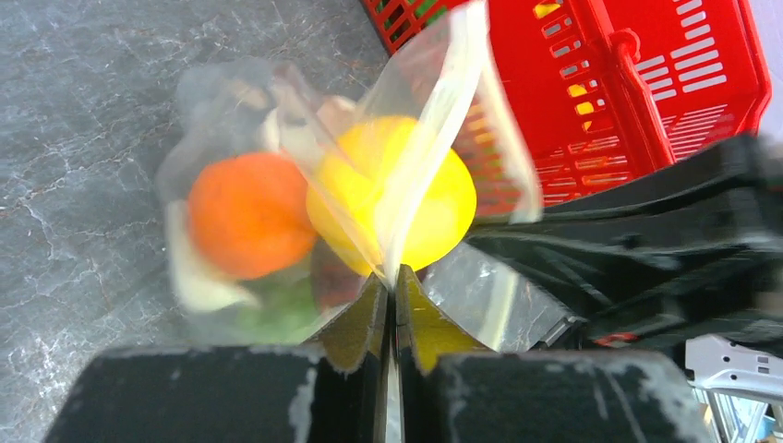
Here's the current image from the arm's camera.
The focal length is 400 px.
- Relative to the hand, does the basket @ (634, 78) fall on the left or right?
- Confirmed: right.
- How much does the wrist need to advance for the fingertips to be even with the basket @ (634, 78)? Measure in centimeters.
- The basket @ (634, 78): 15.4 cm.
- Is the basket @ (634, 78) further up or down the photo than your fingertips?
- The basket @ (634, 78) is further up in the photo.
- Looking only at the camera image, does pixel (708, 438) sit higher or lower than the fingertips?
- In the camera image, pixel (708, 438) appears lower than the fingertips.
